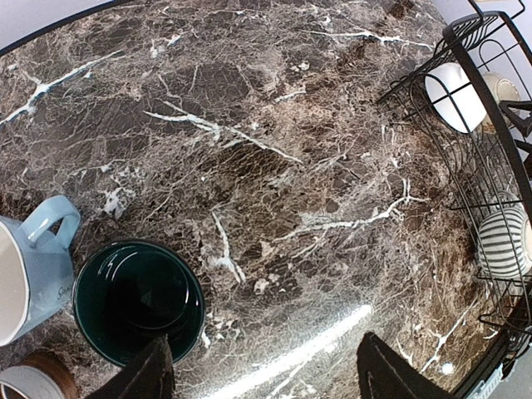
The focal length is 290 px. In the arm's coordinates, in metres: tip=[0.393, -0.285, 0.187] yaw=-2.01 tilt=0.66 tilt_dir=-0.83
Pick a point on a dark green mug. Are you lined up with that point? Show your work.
Dark green mug: at (137, 294)
Where the gripper would land, going straight down: (212, 292)
Gap right in the picture ≈ -0.070 m
Gap up in the picture ≈ -0.002 m
Picture right, in the arm's axes = (cos(yaw), sin(yaw)) = (cos(-2.01), sin(-2.01)) = (-0.425, -0.905)
Picture up, in the arm's axes = (-sin(yaw), cos(yaw)) = (0.905, -0.425)
Move = gap right × picture right + gap up × picture up = -0.070 × (-0.425, -0.905) + (-0.002) × (0.905, -0.425) = (0.028, 0.064) m
Target = tip + move = (0.393, -0.285) + (0.028, 0.064) = (0.421, -0.221) m
Length of the move = √(0.028² + 0.064²) = 0.070 m
Lined up (within 0.02 m)? 0.070 ≥ 0.02, so no
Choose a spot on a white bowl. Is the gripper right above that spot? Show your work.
White bowl: at (450, 72)
Where the gripper would land, going straight down: (212, 292)
Gap right in the picture ≈ 0.301 m
Gap up in the picture ≈ 0.261 m
Picture right, in the arm's axes = (cos(yaw), sin(yaw)) = (cos(-2.01), sin(-2.01)) = (-0.425, -0.905)
Picture up, in the arm's axes = (-sin(yaw), cos(yaw)) = (0.905, -0.425)
Move = gap right × picture right + gap up × picture up = 0.301 × (-0.425, -0.905) + 0.261 × (0.905, -0.425) = (0.108, -0.383) m
Target = tip + move = (0.393, -0.285) + (0.108, -0.383) = (0.501, -0.668) m
Length of the move = √(0.108² + (-0.383)²) = 0.398 m
Lined up (within 0.02 m)? 0.398 ≥ 0.02, so no
